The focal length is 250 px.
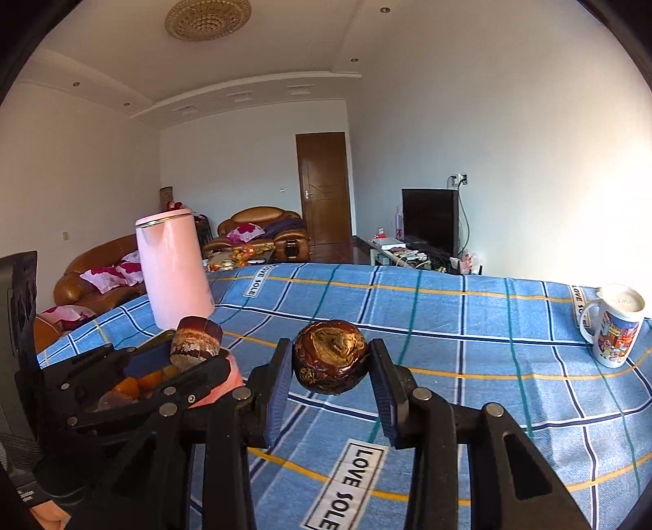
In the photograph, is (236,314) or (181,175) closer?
(236,314)

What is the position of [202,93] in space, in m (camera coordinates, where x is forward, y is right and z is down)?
(2.602, -1.886, -2.792)

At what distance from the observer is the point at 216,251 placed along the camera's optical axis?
3299 millimetres

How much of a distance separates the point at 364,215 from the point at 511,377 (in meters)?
3.892

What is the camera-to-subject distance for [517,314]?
0.996ft

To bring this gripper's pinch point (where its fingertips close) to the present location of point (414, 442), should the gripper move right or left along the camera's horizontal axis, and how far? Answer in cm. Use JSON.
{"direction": "right", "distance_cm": 2.6}

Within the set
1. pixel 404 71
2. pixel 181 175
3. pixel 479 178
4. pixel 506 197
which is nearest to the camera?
pixel 506 197

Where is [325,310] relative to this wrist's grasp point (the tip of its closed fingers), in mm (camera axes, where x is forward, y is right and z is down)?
(287, -7, 13)

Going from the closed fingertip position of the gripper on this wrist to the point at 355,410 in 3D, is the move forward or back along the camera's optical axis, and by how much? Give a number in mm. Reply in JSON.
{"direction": "forward", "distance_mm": 99}

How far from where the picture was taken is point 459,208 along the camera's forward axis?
1517mm

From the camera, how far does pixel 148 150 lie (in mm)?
3066

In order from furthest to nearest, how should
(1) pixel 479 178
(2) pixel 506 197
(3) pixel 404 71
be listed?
(3) pixel 404 71, (1) pixel 479 178, (2) pixel 506 197

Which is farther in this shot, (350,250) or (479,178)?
(350,250)

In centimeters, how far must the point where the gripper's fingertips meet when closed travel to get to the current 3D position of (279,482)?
13.4

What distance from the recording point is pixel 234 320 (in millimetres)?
430

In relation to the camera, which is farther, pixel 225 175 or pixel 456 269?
pixel 225 175

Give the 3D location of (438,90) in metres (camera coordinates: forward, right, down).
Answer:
(1.363, 0.837, -1.451)

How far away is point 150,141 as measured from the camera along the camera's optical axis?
121.05 inches

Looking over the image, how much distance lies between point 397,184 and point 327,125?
231.0 centimetres

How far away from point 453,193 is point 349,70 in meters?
2.868

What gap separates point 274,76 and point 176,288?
376.8 centimetres

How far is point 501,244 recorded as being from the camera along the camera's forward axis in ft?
3.967

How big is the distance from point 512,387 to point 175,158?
503.6 cm

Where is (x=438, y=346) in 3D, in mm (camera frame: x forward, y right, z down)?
(309, 148, 89)

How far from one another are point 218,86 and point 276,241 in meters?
2.605

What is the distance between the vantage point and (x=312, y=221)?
4.421 metres

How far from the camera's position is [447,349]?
30.0 centimetres
